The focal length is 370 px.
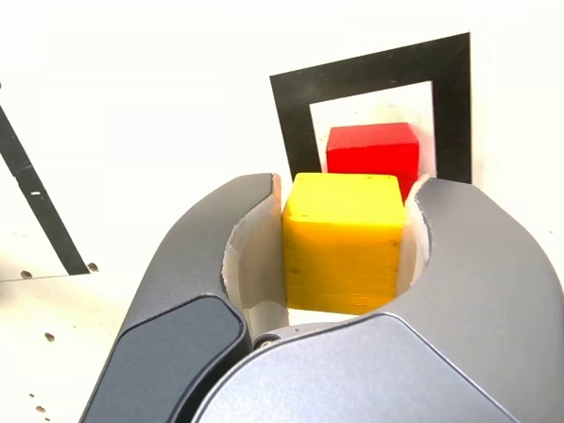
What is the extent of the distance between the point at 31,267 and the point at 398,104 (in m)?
0.292

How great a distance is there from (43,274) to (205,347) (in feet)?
0.934

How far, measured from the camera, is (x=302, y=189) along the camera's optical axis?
0.424 ft

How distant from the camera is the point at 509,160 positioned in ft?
0.628

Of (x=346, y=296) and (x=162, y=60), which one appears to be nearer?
(x=346, y=296)

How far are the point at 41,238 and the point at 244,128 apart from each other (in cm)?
18.3

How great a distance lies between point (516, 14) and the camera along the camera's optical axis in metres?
0.164

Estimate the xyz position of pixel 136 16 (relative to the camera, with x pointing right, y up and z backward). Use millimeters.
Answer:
(-76, 102, -191)

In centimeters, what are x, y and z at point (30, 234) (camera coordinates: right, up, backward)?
(-18.7, -1.7, -27.1)

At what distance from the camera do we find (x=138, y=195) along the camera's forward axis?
24.0 cm

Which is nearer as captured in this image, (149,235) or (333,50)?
(333,50)

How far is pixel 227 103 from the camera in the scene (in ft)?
0.668

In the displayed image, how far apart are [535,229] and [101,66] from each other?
0.855ft

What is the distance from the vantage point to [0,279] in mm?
299

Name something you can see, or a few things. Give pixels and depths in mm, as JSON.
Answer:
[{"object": "yellow cube", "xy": [342, 241], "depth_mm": 114}, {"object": "red cube", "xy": [373, 152], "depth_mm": 160}]

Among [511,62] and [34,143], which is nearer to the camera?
[511,62]

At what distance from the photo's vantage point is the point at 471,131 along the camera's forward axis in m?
0.188

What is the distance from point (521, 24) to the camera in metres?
0.165
